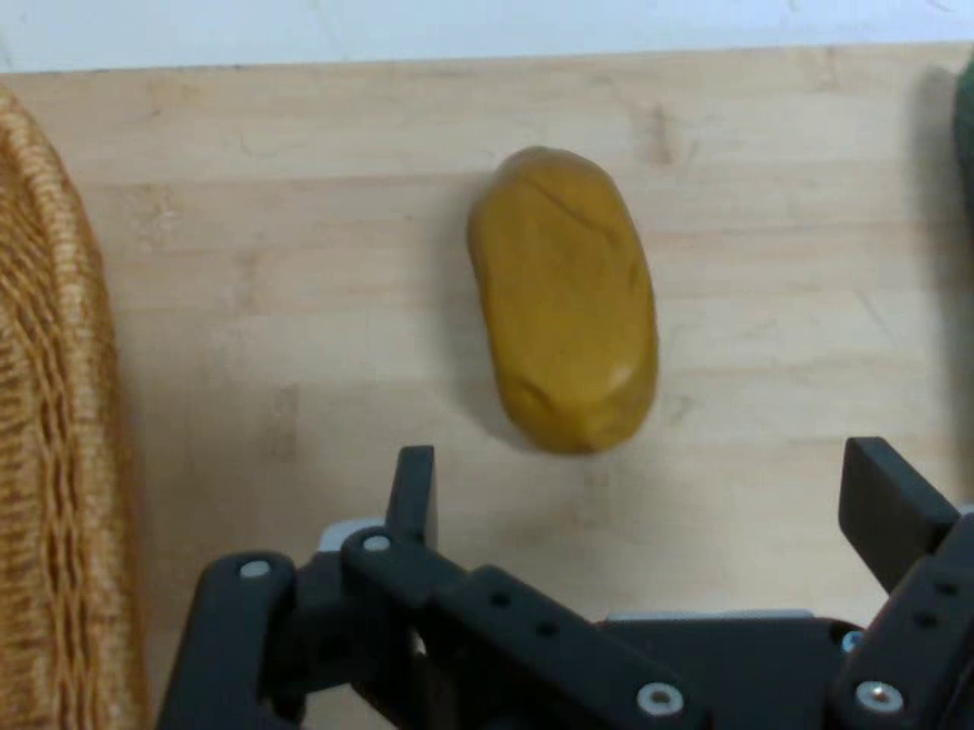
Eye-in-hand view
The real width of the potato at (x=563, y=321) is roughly 4.7 centimeters.
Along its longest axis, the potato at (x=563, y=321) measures 9.1 centimeters.
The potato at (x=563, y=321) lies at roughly 24.7 centimeters from the camera.
